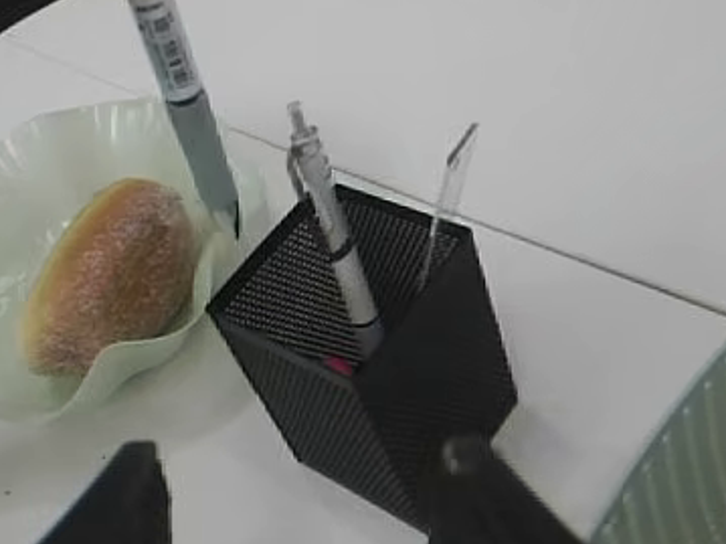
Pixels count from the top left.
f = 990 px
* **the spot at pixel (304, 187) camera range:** 0.373m
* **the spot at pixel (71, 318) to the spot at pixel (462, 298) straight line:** 0.202m
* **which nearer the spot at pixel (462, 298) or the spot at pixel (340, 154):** the spot at pixel (462, 298)
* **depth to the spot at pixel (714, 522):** 0.339m
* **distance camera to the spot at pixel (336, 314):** 0.414m
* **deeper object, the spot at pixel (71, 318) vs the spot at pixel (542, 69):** the spot at pixel (542, 69)
